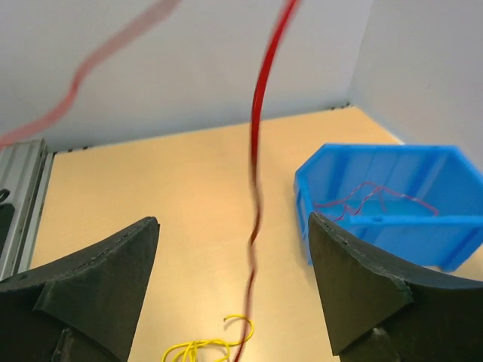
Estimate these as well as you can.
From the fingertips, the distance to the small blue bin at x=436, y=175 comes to 0.444m.
